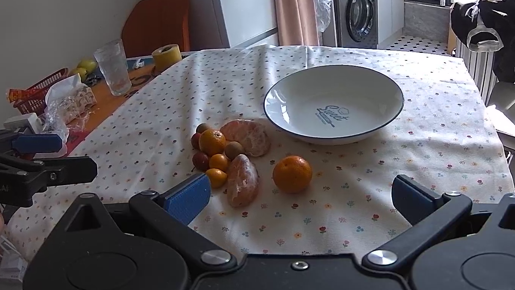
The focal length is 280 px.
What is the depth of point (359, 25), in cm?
203.1
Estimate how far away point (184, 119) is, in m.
0.47
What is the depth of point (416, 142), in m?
0.36
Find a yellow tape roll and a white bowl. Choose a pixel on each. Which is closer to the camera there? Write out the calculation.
Yellow tape roll: at (165, 56), depth ~ 69.8 cm
White bowl: at (336, 104), depth ~ 45.7 cm
Depths: 45.7 < 69.8
Answer: white bowl
